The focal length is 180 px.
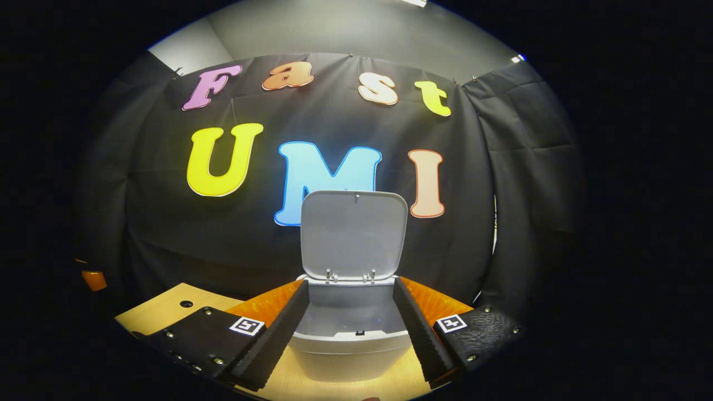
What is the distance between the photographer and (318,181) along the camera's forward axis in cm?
52.7

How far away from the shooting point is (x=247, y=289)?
0.469 meters

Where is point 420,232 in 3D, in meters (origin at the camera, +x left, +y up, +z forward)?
(-0.240, -0.109, 0.590)

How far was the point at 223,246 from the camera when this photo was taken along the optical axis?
0.454 meters

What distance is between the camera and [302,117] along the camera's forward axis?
52.7cm

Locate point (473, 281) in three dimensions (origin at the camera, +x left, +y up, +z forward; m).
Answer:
(-0.558, -0.397, 0.603)

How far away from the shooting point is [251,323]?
6.2cm

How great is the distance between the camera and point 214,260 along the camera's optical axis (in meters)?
0.442

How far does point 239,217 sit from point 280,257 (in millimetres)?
192

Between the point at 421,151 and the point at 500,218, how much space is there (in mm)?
469

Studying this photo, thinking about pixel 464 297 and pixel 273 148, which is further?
pixel 464 297

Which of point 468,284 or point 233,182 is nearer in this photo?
point 233,182

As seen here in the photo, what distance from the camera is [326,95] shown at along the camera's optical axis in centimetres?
54.3

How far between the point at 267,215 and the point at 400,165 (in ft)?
1.541

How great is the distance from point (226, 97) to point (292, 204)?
603 millimetres

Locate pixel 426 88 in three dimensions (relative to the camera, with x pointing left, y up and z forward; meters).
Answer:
(-0.345, 0.617, 0.601)

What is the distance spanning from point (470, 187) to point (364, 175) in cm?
44.8

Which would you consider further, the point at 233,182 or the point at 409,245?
the point at 409,245

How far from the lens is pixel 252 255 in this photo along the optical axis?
481 millimetres

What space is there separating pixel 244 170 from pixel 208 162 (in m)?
0.159

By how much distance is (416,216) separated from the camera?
0.585 metres
